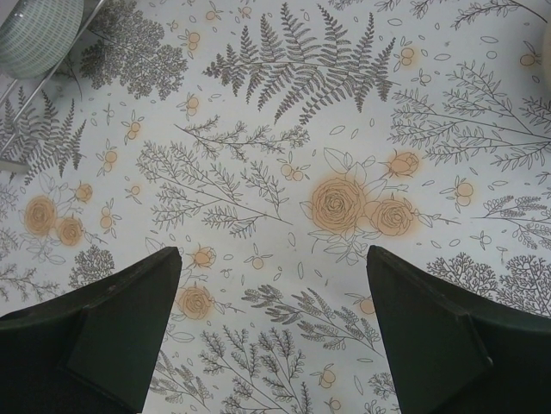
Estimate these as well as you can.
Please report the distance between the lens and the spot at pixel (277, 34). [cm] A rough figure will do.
Maybe 28 cm.
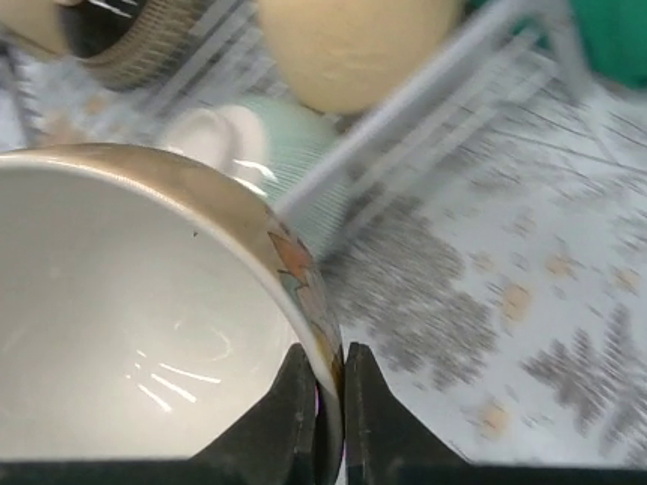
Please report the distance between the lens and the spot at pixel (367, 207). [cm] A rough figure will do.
Maybe 35 cm.
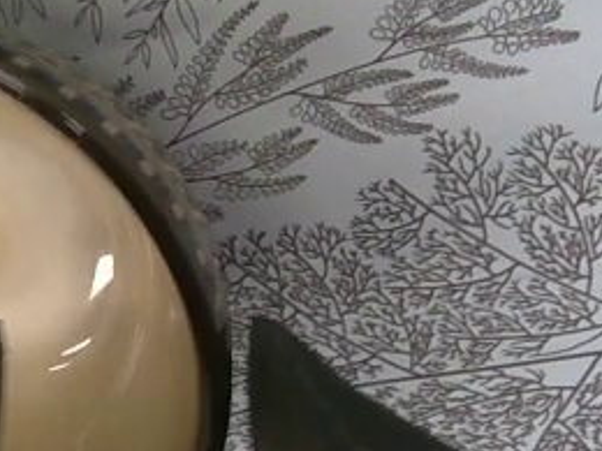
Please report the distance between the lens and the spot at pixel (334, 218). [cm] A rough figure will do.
Maybe 18 cm.
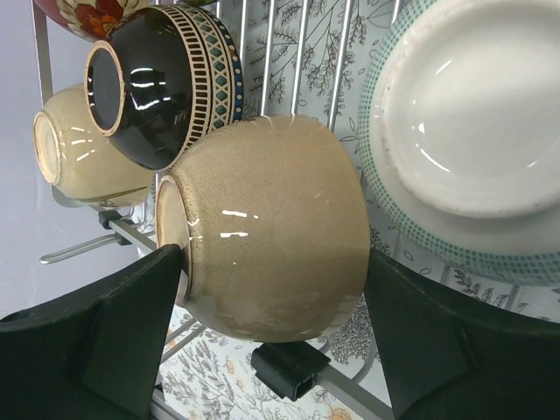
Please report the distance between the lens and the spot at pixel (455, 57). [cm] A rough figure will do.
Maybe 8 cm.
